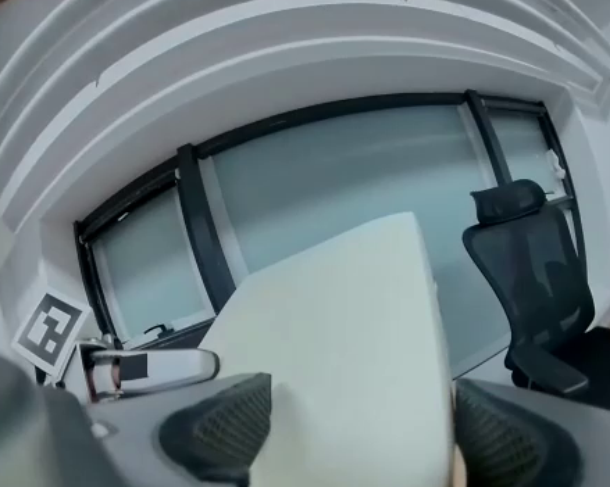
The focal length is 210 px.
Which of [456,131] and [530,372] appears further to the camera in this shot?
[456,131]

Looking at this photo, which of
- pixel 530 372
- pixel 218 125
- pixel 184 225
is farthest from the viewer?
pixel 184 225

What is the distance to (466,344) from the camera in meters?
0.916

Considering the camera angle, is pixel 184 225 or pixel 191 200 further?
pixel 184 225

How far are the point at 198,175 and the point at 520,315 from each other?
59.63 inches

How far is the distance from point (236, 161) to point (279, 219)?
1.298 feet

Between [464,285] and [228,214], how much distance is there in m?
1.350

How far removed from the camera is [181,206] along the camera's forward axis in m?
1.036

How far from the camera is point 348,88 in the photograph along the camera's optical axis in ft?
3.070

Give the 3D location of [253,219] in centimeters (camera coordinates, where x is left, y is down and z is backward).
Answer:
(25.6, -11.8, -107.5)

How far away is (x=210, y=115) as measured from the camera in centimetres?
90.1

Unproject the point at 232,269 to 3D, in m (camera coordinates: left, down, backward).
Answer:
(0.364, 0.125, -1.061)

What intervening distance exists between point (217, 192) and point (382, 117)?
97.6 centimetres

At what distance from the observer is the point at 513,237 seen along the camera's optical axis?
1.813ft

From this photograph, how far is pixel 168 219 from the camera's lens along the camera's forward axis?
3.639 ft

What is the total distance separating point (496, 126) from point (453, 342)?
4.971 ft

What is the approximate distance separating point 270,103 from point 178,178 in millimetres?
565

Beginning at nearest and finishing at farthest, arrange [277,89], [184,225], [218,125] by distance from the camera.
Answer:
[277,89]
[218,125]
[184,225]

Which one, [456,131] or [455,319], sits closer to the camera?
[455,319]

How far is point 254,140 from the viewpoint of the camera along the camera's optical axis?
43.73 inches

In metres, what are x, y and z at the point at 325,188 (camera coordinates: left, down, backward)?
(-0.098, -0.281, -1.059)

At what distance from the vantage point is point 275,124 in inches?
41.23

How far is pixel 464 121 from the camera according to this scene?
102.9 cm
